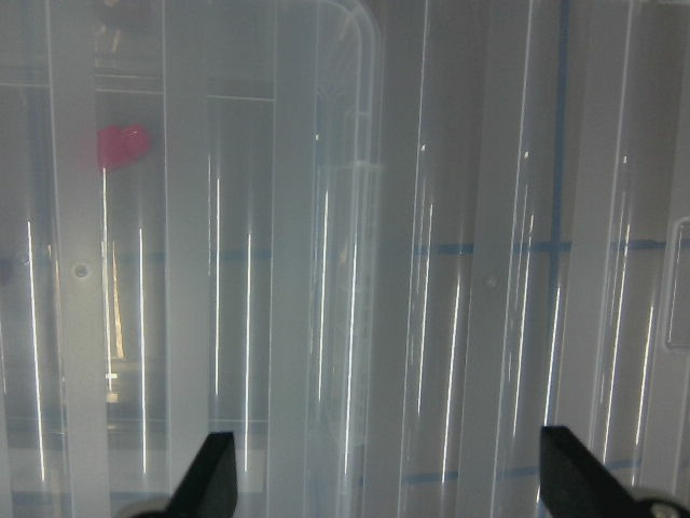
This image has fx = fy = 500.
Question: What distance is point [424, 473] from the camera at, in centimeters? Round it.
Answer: The distance from the camera to point [424, 473] is 52 centimeters.

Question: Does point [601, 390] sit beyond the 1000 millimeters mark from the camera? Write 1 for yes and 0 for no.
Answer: 0

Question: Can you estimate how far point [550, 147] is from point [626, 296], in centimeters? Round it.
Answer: The vector from point [626, 296] to point [550, 147] has a length of 17 centimeters.

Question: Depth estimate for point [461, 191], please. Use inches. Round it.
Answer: From the lens, point [461, 191] is about 19 inches away.

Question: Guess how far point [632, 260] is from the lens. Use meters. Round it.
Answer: In this image, the depth of point [632, 260] is roughly 0.51 meters.

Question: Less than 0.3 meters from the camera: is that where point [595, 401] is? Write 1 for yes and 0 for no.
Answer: 0

